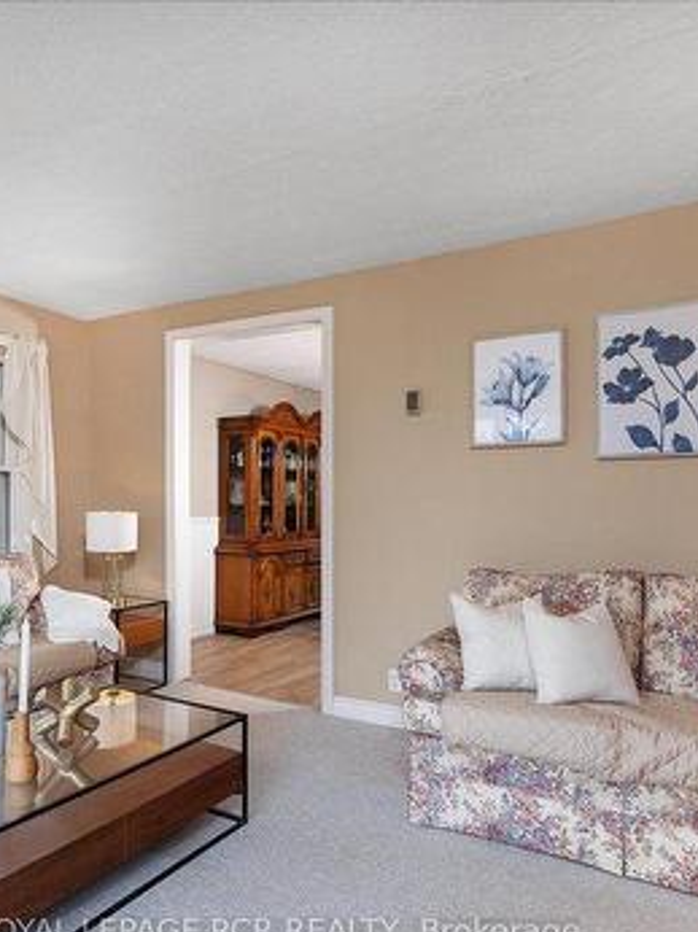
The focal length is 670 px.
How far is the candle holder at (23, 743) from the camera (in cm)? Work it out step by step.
Opposite edges: (22, 711), (21, 785)
Actual span ~ 22.2 cm
Span in pixels = sqrt((22 - 21)**2 + (785 - 711)**2) = 74 px
Depth = focal length * actual span / span in pixels = 670 * 22.2 / 74 = 201.0 cm
